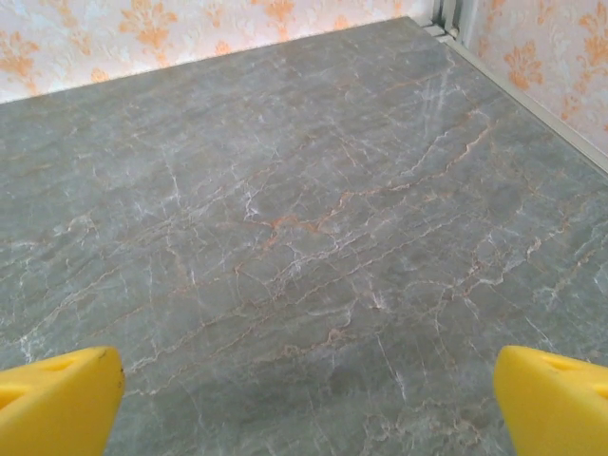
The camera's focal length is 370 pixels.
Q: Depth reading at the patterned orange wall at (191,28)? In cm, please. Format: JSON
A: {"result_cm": 40.4}
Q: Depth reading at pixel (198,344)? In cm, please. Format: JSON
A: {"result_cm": 18.7}
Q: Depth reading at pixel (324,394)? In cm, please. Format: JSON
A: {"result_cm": 16.6}
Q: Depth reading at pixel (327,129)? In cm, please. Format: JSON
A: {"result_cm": 29.5}
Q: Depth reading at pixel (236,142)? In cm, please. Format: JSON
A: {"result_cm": 29.5}
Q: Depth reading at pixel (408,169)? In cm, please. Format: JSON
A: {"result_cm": 25.6}
